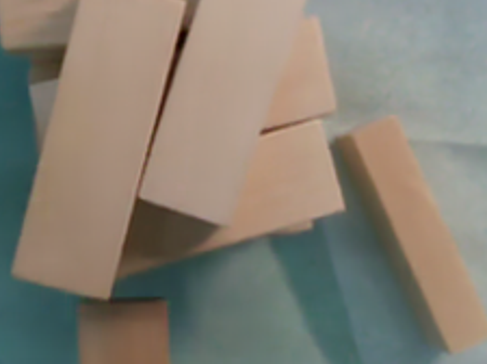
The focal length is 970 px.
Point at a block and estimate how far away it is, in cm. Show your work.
Position in the image: (375, 150)
Edges: (365, 129), (466, 347)
Size in pixels = sqrt((466 - 365)^2 + (347 - 129)^2) = 240 px
Real size ≈ 7.4 cm
Distance = focal length * real size / size in pixels = 970 * 7.4 / 240 = 29.9 cm
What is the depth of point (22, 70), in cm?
32.0
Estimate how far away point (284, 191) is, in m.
0.251
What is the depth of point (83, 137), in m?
0.236
